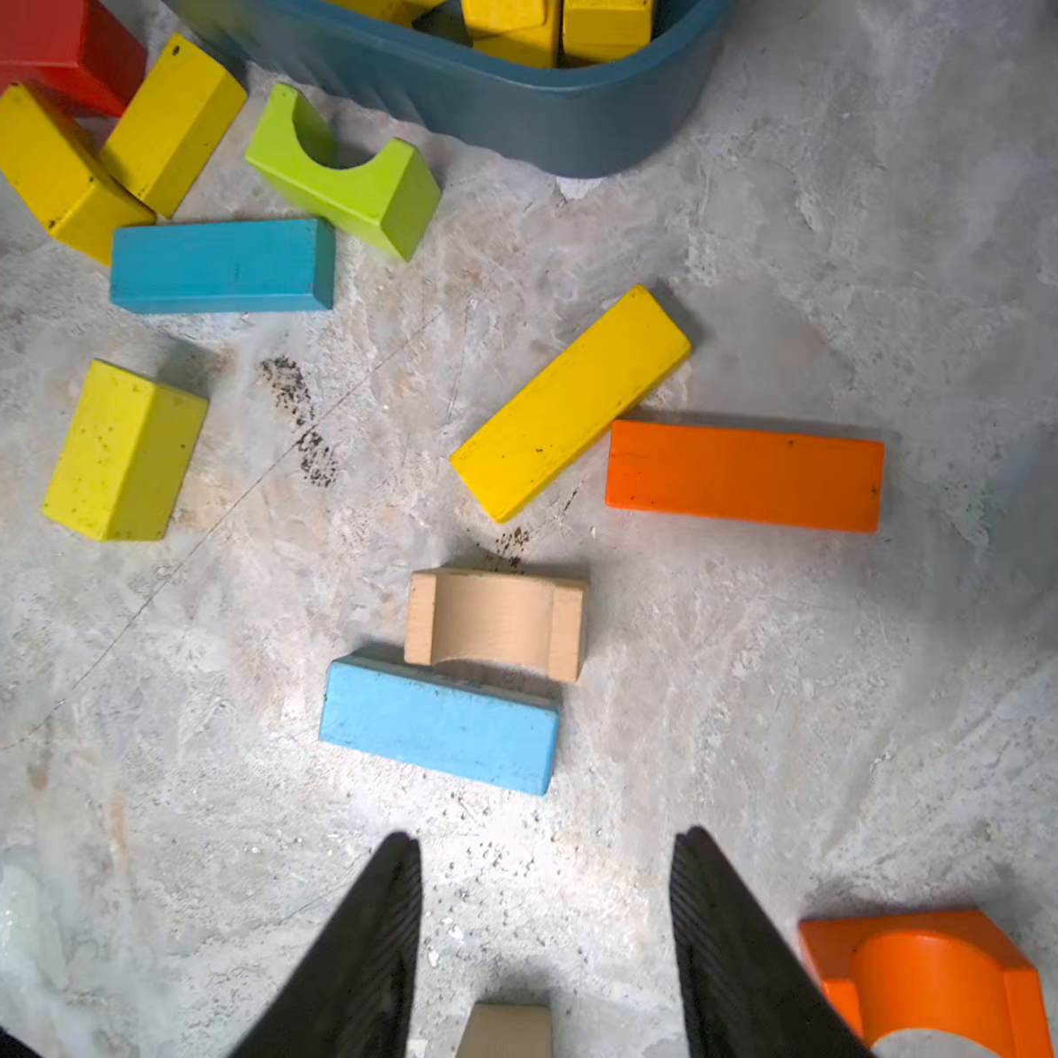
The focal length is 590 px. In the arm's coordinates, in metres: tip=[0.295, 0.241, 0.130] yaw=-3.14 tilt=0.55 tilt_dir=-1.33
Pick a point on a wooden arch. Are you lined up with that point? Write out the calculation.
Wooden arch: at (495, 622)
Spot straight below the gripper: (576, 696)
Offset right in the picture ~ -0.029 m
Offset up in the picture ~ 0.026 m
Picture right, in the arm's axes = (cos(yaw), sin(yaw)) = (cos(-3.14), sin(-3.14)) = (-1.000, -0.002)
Picture up, in the arm's axes = (-sin(yaw), cos(yaw)) = (0.002, -1.000)
Move = offset right * picture right + offset up * picture up = -0.029 * (-1.000, -0.002) + 0.026 * (0.002, -1.000) = (0.029, -0.026) m
Target = tip + move = (0.295, 0.241) + (0.029, -0.026) = (0.324, 0.215) m
Distance to move = sqrt(0.029**2 + (-0.026)**2) = 0.039 m
Lined up (within 0.02 m)? 0.039 >= 0.02, so no
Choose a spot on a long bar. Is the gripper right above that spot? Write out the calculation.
Long bar: at (570, 404)
Spot straight below the gripper: (576, 696)
Offset right in the picture ~ -0.001 m
Offset up in the picture ~ 0.099 m
Picture right, in the arm's axes = (cos(yaw), sin(yaw)) = (cos(-3.14), sin(-3.14)) = (-1.000, -0.002)
Picture up, in the arm's axes = (-sin(yaw), cos(yaw)) = (0.002, -1.000)
Move = offset right * picture right + offset up * picture up = -0.001 * (-1.000, -0.002) + 0.099 * (0.002, -1.000) = (0.001, -0.099) m
Target = tip + move = (0.295, 0.241) + (0.001, -0.099) = (0.296, 0.142) m
Distance to move = sqrt(0.001**2 + (-0.099)**2) = 0.099 m
Lined up (within 0.02 m)? 0.099 >= 0.02, so no
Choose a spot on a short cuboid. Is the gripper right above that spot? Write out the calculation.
Short cuboid: at (125, 450)
Spot straight below the gripper: (576, 696)
Offset right in the picture ~ -0.165 m
Offset up in the picture ~ 0.083 m
Picture right, in the arm's axes = (cos(yaw), sin(yaw)) = (cos(-3.14), sin(-3.14)) = (-1.000, -0.002)
Picture up, in the arm's axes = (-sin(yaw), cos(yaw)) = (0.002, -1.000)
Move = offset right * picture right + offset up * picture up = -0.165 * (-1.000, -0.002) + 0.083 * (0.002, -1.000) = (0.165, -0.083) m
Target = tip + move = (0.295, 0.241) + (0.165, -0.083) = (0.460, 0.158) m
Distance to move = sqrt(0.165**2 + (-0.083)**2) = 0.185 m
Lined up (within 0.02 m)? 0.185 >= 0.02, so no
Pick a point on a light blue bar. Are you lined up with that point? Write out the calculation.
Light blue bar: at (440, 724)
Spot straight below the gripper: (576, 696)
Offset right in the picture ~ -0.048 m
Offset up in the picture ~ -0.008 m
Picture right, in the arm's axes = (cos(yaw), sin(yaw)) = (cos(-3.14), sin(-3.14)) = (-1.000, -0.002)
Picture up, in the arm's axes = (-sin(yaw), cos(yaw)) = (0.002, -1.000)
Move = offset right * picture right + offset up * picture up = -0.048 * (-1.000, -0.002) + (-0.008) * (0.002, -1.000) = (0.048, 0.008) m
Target = tip + move = (0.295, 0.241) + (0.048, 0.008) = (0.343, 0.249) m
Distance to move = sqrt(0.048**2 + 0.008**2) = 0.049 m
Lined up (within 0.02 m)? 0.049 >= 0.02, so no
